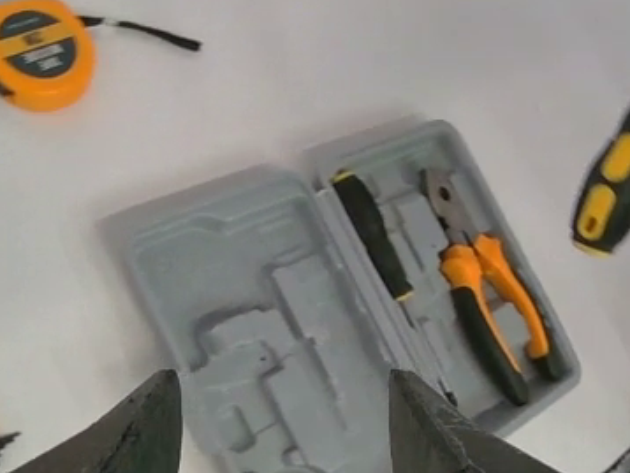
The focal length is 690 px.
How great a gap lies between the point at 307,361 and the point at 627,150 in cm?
19.5

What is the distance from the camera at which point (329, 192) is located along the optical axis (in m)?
0.41

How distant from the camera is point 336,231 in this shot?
408mm

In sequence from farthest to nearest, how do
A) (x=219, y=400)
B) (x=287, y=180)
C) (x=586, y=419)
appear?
(x=586, y=419) → (x=287, y=180) → (x=219, y=400)

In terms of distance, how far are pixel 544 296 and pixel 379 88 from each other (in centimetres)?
18.2

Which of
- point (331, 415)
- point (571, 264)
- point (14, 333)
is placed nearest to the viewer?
point (14, 333)

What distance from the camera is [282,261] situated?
401mm

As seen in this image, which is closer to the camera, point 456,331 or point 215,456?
point 215,456

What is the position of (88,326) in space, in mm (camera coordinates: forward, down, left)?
(346, 46, 116)

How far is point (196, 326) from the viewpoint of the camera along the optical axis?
1.195 ft

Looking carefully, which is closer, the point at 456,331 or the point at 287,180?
the point at 287,180

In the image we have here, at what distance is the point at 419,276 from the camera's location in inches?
16.97

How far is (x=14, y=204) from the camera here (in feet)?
1.15

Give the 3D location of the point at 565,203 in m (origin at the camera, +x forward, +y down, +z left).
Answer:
(0.536, -0.025, -0.192)

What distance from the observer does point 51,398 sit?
0.33 m

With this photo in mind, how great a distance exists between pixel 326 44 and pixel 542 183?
0.639 ft

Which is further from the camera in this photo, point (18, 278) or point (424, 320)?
point (424, 320)

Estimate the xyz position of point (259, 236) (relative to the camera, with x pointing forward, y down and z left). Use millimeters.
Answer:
(401, 1, 32)

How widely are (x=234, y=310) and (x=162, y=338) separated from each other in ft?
0.15

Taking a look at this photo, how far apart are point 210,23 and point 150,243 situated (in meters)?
0.16

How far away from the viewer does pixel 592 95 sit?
23.43 inches

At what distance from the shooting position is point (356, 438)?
38.2 cm

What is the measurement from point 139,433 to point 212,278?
0.908 feet
